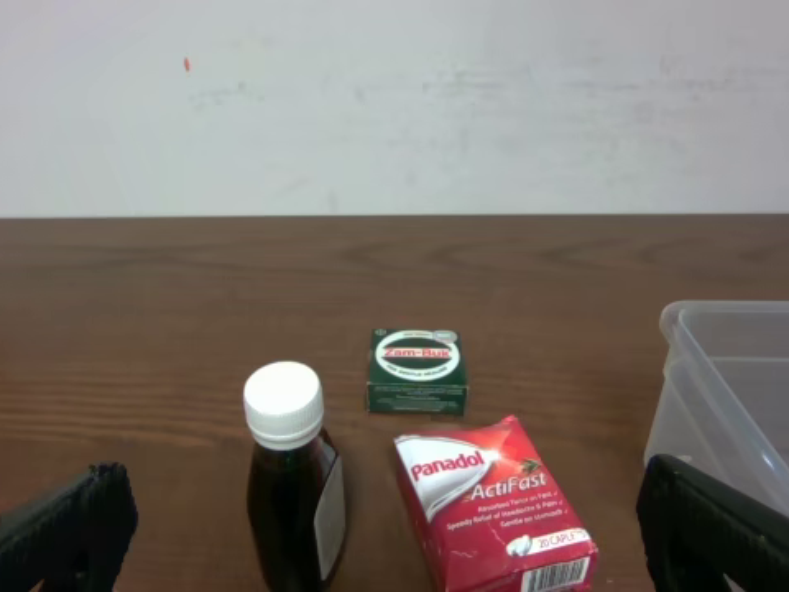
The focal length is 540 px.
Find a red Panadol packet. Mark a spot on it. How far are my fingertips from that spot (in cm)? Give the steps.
Where the fingertips would meet: pixel (368, 486), depth ≈ 9.5 cm
Red Panadol packet: pixel (507, 543), depth ≈ 22.7 cm
Ahead = object depth - fingertip depth = 22.7 - 9.5 = 13.2 cm
Right of the fingertips ≈ 5.8 cm
Down from the fingertips ≈ 7.2 cm
Straight-line distance = √(ahead² + right² + down²) = √(13.2² + 5.8² + 7.2²) = 16.1 cm
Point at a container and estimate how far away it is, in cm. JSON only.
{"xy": [776, 403], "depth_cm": 27.8}
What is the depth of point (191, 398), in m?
0.362
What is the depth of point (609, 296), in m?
0.461
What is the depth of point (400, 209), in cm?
61.5
